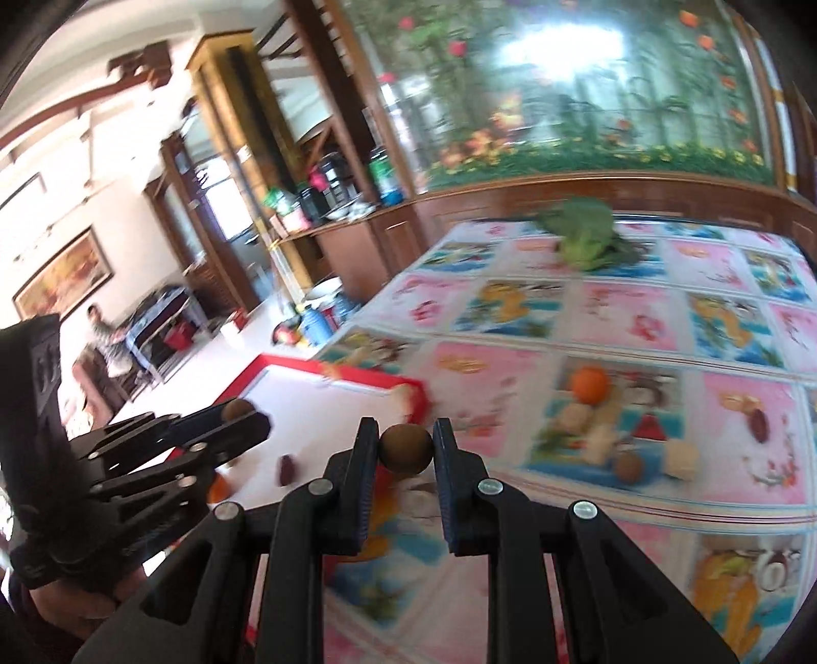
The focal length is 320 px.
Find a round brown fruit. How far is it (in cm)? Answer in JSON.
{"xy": [407, 446], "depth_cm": 10.8}
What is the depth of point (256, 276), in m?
3.667
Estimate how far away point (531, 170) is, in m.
1.080
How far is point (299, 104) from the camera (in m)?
3.819
